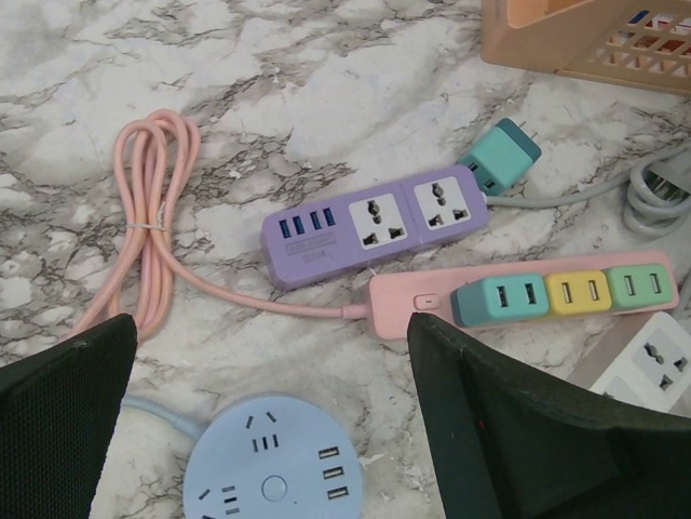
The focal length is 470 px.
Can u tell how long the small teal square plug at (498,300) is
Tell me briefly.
Estimated 5.4 cm.
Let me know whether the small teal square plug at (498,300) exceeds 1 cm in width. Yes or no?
Yes.
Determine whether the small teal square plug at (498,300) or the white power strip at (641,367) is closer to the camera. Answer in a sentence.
The small teal square plug is closest.
